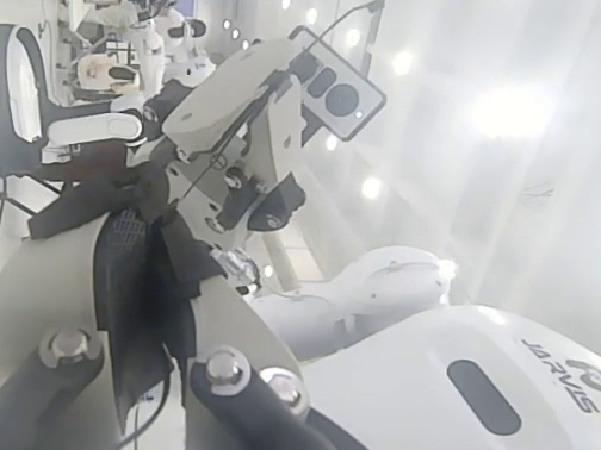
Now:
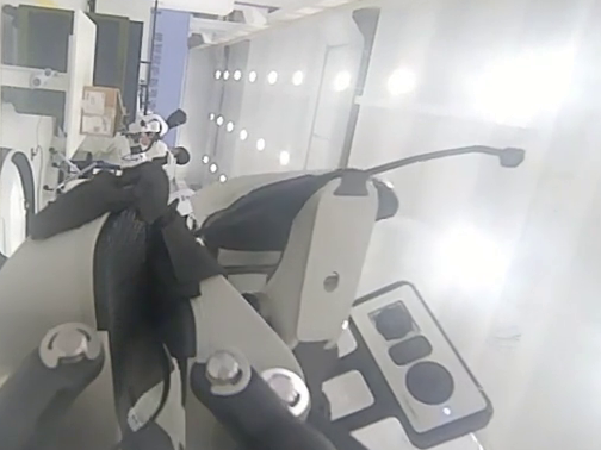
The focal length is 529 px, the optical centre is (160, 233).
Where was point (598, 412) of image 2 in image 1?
out of view
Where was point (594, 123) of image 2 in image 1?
out of view
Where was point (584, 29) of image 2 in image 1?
out of view
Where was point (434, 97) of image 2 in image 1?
out of view
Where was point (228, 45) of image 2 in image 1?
out of view
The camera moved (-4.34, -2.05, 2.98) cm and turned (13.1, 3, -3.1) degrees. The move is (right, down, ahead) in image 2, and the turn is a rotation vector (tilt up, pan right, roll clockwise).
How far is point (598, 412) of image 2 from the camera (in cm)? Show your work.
Same point in image 1: out of view, so can't triangulate
Depth: about 385.7 cm
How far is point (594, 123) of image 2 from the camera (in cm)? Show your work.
Same point in image 1: out of view, so can't triangulate
Depth: about 400.2 cm
